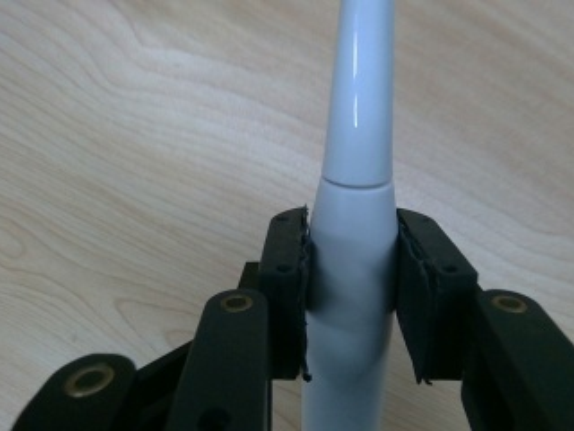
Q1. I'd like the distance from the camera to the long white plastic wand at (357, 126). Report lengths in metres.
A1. It's 0.077 m away.

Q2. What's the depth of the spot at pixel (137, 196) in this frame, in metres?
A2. Approximately 0.194 m.

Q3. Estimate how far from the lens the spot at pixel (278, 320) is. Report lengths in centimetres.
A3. Roughly 7.7 cm.

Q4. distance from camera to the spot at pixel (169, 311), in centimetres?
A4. 19.0 cm, roughly.

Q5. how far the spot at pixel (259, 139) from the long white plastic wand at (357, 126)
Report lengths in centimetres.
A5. Around 11.8 cm.

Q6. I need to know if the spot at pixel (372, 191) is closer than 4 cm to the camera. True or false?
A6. false

